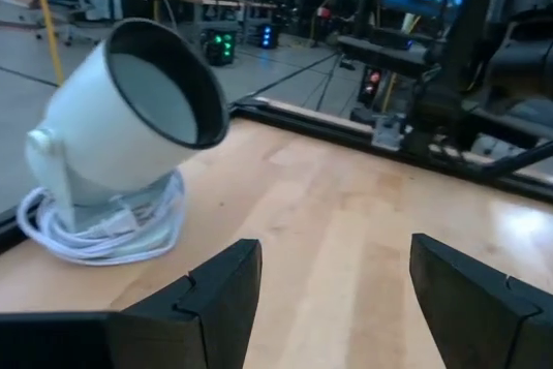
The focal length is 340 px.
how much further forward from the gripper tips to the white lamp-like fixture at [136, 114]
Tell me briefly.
Looks like 12.1 cm.
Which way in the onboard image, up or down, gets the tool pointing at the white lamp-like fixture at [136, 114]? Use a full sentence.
Go up to aim at the white lamp-like fixture at [136, 114].
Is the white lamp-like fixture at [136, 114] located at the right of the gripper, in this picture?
No
